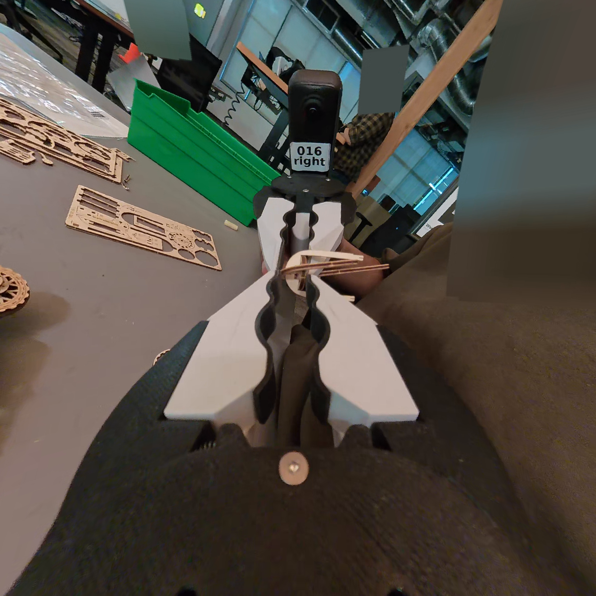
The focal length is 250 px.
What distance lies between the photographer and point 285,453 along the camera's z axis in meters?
0.053

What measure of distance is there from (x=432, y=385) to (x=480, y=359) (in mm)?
162

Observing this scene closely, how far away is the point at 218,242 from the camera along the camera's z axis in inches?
16.07

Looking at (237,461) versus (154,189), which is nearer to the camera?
(237,461)

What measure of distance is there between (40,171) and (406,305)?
0.434 meters

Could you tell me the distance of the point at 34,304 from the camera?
7.01 inches

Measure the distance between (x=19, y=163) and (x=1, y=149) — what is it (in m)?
0.018

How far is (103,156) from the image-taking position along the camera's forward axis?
37.4 cm

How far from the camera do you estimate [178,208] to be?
0.406 meters

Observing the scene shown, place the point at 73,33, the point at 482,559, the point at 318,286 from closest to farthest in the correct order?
1. the point at 482,559
2. the point at 318,286
3. the point at 73,33

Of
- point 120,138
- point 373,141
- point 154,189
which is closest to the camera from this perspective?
point 154,189

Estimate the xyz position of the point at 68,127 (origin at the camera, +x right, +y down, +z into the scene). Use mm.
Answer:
(-344, -256, 375)

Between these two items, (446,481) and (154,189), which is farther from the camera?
(154,189)

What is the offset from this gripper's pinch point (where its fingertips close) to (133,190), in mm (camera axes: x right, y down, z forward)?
(-239, -141, 210)

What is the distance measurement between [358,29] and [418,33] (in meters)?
1.934

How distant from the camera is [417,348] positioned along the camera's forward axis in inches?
9.52

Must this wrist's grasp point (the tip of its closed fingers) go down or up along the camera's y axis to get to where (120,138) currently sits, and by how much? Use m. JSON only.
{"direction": "up", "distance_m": 0.279}

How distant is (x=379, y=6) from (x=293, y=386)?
18.162ft

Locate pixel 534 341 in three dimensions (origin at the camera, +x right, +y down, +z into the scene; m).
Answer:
(0.171, 0.031, 0.180)

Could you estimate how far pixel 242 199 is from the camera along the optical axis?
0.500 metres

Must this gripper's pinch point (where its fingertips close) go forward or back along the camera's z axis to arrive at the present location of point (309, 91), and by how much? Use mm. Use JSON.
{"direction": "forward", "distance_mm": 50}

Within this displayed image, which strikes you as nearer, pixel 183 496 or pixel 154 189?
pixel 183 496

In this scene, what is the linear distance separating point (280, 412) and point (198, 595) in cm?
19.8

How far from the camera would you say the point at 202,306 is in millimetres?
281

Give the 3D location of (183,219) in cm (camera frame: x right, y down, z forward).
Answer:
(-18.0, -12.3, 39.3)

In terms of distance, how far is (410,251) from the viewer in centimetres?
39.8

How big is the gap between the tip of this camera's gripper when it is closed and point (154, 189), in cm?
38.1
